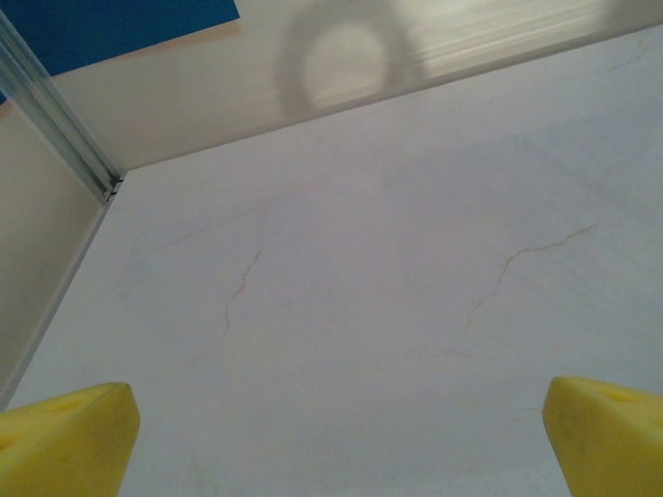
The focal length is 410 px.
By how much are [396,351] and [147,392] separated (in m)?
0.181

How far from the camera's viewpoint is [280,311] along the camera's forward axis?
31.6cm

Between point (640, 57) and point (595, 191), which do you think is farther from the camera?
point (640, 57)

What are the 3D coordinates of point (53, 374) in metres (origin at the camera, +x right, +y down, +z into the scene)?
(-0.227, 0.103, 0.329)

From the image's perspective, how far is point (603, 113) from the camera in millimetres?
385

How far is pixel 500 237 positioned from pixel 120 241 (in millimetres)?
382

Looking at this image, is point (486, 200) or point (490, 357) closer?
point (490, 357)

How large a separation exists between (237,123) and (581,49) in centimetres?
43.8

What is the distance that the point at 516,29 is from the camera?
497 millimetres

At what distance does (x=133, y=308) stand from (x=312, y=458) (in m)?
0.219

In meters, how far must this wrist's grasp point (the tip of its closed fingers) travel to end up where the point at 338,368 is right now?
0.181

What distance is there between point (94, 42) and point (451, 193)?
0.449 meters

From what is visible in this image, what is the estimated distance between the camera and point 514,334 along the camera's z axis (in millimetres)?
254

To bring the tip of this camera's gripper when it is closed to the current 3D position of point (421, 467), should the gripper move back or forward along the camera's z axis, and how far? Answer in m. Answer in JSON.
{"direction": "forward", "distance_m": 0.122}

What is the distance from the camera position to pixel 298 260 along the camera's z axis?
1.147ft

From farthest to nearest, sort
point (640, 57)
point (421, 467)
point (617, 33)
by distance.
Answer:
point (617, 33) > point (640, 57) > point (421, 467)

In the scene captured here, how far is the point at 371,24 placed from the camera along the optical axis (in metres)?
0.483

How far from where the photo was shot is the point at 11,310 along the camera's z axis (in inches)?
16.03

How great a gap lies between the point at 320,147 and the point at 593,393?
42.2 cm

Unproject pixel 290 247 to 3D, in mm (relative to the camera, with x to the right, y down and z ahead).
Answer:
(-37, 0, 363)

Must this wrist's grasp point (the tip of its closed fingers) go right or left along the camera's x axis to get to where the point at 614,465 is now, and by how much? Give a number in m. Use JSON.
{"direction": "right", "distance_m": 0.049}

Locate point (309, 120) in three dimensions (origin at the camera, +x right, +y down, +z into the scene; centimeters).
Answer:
(-3.1, -17.5, 55.9)

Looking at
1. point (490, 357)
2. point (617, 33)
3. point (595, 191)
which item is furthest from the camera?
point (617, 33)

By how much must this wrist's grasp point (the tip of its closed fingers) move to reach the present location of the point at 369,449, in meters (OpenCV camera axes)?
(0.019, 0.079, 0.135)

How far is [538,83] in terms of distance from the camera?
17.76 inches

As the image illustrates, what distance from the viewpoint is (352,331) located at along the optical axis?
0.286 metres

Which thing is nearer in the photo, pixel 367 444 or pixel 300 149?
pixel 367 444
